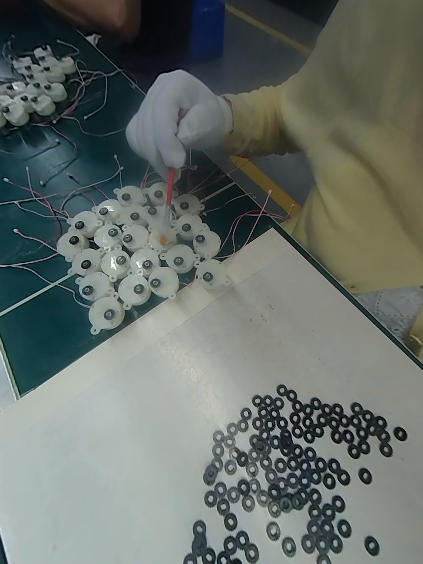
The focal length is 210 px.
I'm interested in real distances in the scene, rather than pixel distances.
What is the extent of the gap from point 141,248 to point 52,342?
0.142m

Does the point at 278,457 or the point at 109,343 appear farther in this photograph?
the point at 109,343

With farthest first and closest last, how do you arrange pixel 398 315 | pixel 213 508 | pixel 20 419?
pixel 398 315 → pixel 20 419 → pixel 213 508

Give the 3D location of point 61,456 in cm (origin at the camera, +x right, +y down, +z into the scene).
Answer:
(-13.6, 15.8, 19.2)

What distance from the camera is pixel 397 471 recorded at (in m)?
0.184

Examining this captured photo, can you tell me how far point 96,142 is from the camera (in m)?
0.348

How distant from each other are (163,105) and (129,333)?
8.55 inches

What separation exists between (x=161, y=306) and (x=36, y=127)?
15.75 inches

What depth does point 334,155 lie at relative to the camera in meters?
0.221

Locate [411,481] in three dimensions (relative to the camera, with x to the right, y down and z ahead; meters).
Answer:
(0.172, 0.171, 0.181)

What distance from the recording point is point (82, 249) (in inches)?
9.62

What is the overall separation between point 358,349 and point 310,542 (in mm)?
165

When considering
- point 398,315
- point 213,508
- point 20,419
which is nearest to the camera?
point 213,508

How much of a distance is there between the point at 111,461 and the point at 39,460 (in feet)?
0.213

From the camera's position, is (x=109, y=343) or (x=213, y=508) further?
(x=109, y=343)

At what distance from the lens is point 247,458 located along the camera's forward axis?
0.621ft

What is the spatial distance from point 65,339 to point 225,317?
7.06 inches

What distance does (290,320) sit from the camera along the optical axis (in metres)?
0.236

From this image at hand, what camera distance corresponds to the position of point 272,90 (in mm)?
328

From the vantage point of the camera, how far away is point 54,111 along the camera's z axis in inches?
14.13

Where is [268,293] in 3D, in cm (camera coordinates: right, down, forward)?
(6.6, 1.3, 24.8)

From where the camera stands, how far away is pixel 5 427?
0.653 feet
